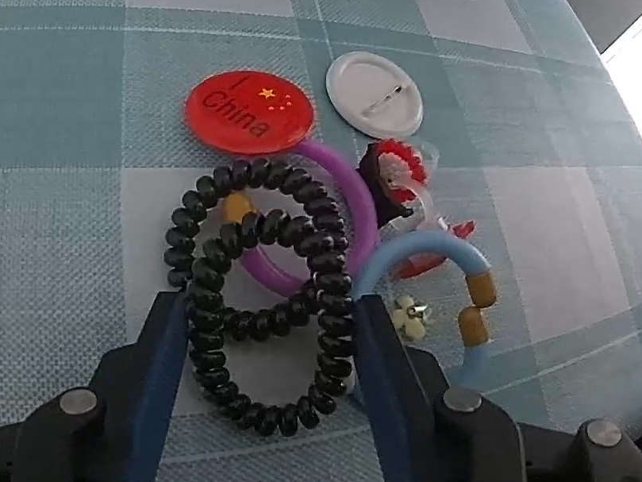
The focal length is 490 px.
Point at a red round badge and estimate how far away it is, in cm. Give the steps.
Pixel: (238, 112)
Endpoints: (185, 112), (313, 112)
Span in the image = 313 - 185 = 128 px
Physical span ≈ 4.3 cm
Distance = focal length · physical span / span in the image = 490 · 4.3 / 128 = 16.5 cm
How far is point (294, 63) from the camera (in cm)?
18.8
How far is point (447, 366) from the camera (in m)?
0.149
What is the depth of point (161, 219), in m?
0.145
